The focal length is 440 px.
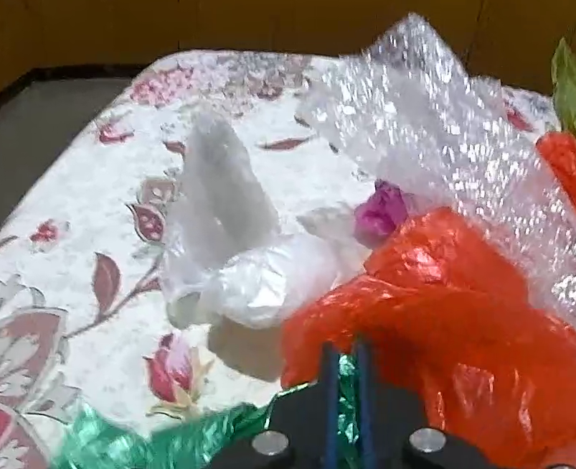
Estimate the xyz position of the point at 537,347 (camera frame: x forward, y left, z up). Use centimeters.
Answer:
(10.0, -6.5, -3.0)

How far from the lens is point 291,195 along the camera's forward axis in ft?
0.91

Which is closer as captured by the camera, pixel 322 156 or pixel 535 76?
pixel 322 156

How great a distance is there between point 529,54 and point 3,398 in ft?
6.04

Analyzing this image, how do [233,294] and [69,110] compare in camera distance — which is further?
[69,110]

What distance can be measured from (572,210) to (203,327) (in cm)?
16.7

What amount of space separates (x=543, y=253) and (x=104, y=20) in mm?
1860

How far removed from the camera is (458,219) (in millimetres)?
152

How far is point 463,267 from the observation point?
0.14 metres

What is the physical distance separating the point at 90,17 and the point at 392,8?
3.934 feet

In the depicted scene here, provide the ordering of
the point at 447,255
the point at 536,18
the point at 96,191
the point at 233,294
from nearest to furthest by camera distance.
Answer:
1. the point at 447,255
2. the point at 233,294
3. the point at 96,191
4. the point at 536,18

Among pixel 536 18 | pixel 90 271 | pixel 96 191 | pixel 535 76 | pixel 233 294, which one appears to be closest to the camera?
pixel 233 294

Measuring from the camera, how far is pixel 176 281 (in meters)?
0.20

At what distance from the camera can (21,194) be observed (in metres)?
1.12

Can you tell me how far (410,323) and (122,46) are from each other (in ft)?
6.04

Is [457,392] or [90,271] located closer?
[457,392]

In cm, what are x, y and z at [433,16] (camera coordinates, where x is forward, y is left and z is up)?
(142.1, -51.2, 81.0)

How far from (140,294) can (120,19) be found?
170.5cm

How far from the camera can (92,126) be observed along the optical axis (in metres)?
0.35

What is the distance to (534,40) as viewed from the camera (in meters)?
1.40

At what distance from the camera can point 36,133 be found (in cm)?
137.2

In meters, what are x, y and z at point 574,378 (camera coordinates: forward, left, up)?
(0.091, -0.073, -0.037)

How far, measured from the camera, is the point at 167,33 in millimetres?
1566
